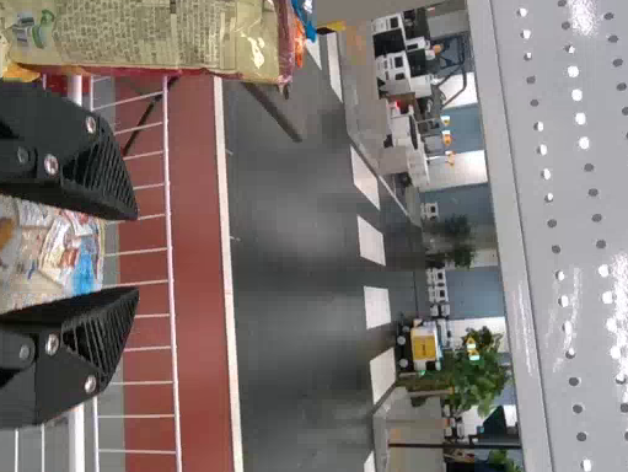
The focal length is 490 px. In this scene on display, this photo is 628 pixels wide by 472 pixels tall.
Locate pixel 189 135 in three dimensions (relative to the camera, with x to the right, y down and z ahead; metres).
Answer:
(-0.668, -0.540, 2.609)

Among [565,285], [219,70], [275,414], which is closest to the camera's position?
[565,285]

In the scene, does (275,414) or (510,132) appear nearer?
(510,132)

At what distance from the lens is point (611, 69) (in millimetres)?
306

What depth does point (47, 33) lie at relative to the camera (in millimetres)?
351

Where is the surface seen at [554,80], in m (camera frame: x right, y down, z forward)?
(0.154, -0.099, 0.314)

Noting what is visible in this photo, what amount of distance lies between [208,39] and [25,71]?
0.147 m

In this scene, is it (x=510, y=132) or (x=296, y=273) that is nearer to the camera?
(x=510, y=132)

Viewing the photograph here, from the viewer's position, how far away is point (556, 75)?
31.4 centimetres

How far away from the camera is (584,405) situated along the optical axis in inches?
11.12

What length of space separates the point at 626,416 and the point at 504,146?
175mm

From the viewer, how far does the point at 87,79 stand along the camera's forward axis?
453 mm

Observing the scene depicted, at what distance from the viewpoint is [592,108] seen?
30.5 cm

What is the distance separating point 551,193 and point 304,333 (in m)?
3.581

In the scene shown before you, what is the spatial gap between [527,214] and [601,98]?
0.084 m

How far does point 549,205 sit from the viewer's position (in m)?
0.304

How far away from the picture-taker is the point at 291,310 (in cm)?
364.4

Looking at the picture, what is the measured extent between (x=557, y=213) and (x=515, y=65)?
0.332 ft

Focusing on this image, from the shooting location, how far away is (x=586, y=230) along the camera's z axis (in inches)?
11.64

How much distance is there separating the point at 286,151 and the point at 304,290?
3.717ft

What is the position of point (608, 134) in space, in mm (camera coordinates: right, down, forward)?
(180, -62, 300)

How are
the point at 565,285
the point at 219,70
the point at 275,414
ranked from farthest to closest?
the point at 275,414, the point at 219,70, the point at 565,285

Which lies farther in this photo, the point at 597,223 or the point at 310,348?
the point at 310,348
